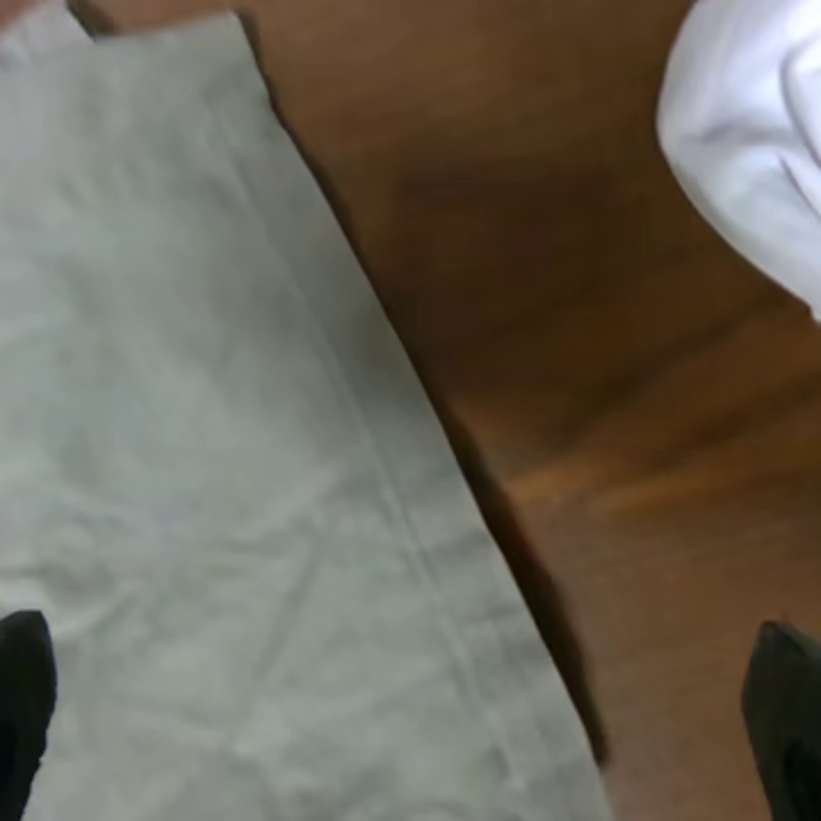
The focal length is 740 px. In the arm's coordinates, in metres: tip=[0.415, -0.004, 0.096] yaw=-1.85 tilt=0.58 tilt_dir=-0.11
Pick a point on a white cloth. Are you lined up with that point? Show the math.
White cloth: at (49, 391)
Spot straight below the gripper: (442, 591)
Error right in the image ≈ -0.117 m
Error up in the image ≈ 0.056 m
Image right, in the arm's axes = (cos(yaw), sin(yaw)) = (cos(-1.85), sin(-1.85)) = (-0.276, -0.961)
Image up, in the arm's axes = (-sin(yaw), cos(yaw)) = (0.961, -0.276)
Move = error right · image right + error up · image up = -0.117 · (-0.276, -0.961) + 0.056 · (0.961, -0.276) = (0.086, 0.097) m
Target = tip + move = (0.415, -0.004) + (0.086, 0.097) = (0.501, 0.093) m
Length of the move = √(0.086² + 0.097²) = 0.130 m
Lined up (within 0.02 m)? 0.130 ≥ 0.02, so no
